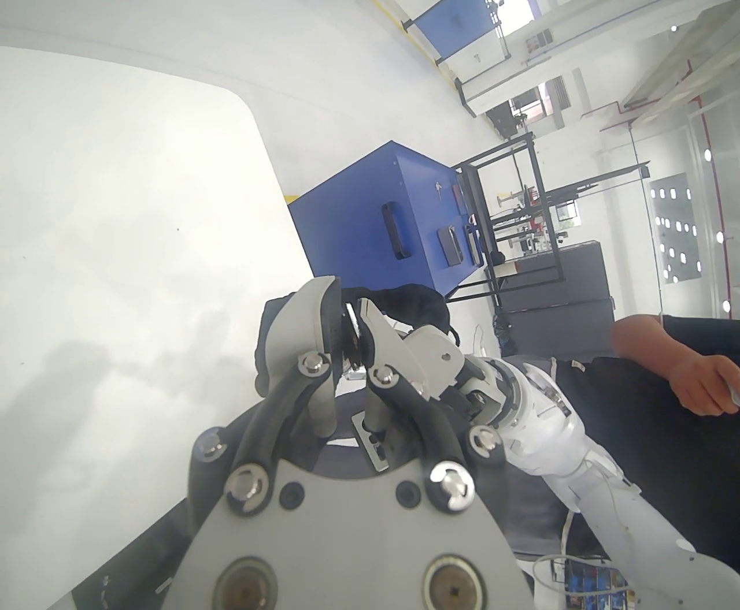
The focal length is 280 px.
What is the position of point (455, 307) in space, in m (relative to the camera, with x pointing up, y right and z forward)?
(-0.021, 1.137, 3.266)

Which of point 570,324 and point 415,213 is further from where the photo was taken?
point 570,324

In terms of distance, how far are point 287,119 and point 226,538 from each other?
75.61 inches

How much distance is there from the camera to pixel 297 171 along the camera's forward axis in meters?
1.552

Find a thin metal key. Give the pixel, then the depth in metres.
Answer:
(350,315), 0.125 metres

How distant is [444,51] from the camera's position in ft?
13.981

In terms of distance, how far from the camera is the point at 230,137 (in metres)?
0.493

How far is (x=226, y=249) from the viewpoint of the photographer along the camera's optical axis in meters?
0.454

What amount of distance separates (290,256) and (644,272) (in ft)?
22.834

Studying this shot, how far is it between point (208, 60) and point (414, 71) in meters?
3.417

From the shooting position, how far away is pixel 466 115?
562.6cm

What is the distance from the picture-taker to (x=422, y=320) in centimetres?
20.2

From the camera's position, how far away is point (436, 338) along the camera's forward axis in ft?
0.562

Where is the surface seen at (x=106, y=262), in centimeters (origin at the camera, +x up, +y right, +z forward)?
(5.2, -31.0, 32.3)

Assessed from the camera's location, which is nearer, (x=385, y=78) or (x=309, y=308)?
(x=309, y=308)

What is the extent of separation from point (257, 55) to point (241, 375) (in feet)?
6.114

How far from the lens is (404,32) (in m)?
3.595

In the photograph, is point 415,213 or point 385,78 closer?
point 415,213
